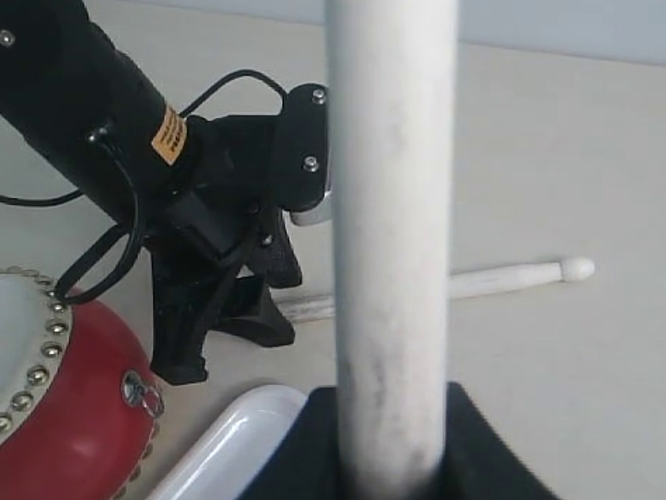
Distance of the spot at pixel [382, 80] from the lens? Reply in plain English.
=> The spot at pixel [382, 80] sits about 2.7 in away.
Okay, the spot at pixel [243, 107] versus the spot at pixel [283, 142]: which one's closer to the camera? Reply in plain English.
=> It looks like the spot at pixel [283, 142] is nearer.
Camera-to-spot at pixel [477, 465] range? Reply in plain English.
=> Estimated at 3.4 in.
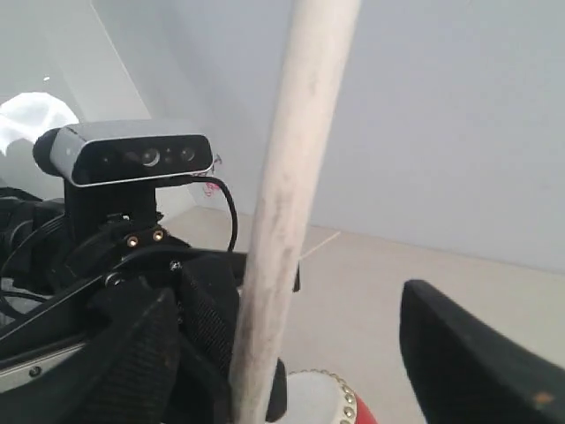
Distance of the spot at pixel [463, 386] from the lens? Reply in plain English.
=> The spot at pixel [463, 386] sits about 2.7 in away.
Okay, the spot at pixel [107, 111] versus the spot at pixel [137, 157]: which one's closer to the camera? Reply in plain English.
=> It looks like the spot at pixel [137, 157] is nearer.
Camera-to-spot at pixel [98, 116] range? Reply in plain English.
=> Estimated at 46.4 in.
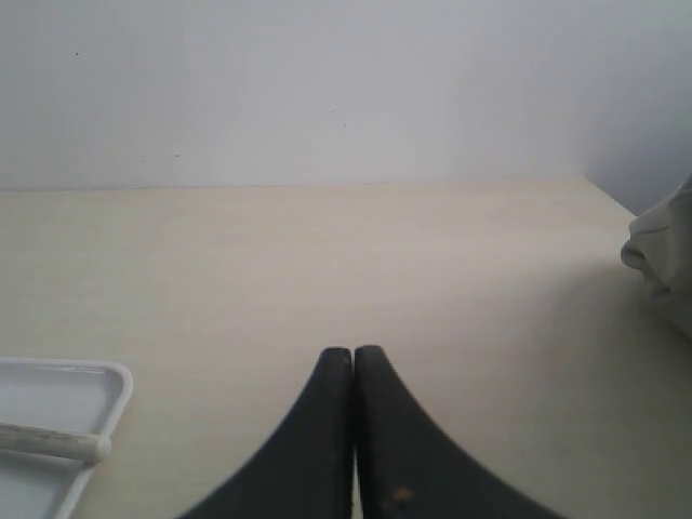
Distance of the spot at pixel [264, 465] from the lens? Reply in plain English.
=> The spot at pixel [264, 465] sits about 2.9 in away.
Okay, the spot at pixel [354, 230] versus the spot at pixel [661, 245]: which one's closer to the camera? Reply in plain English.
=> It looks like the spot at pixel [661, 245] is nearer.
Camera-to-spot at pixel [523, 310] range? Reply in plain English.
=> Estimated at 18.7 in.
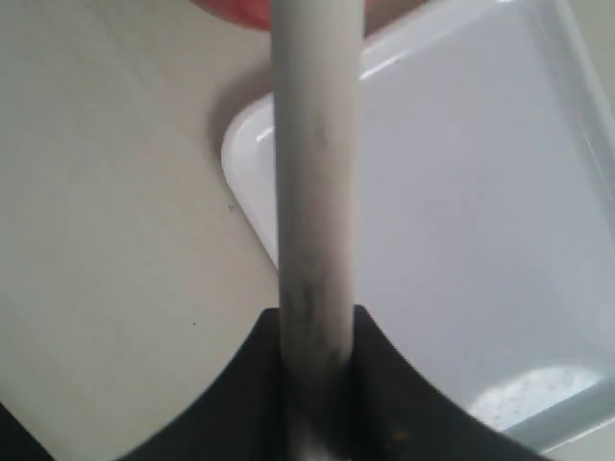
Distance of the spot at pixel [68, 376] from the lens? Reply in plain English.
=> The spot at pixel [68, 376] sits about 11.1 in away.
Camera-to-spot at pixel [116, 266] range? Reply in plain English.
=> Estimated at 10.5 in.
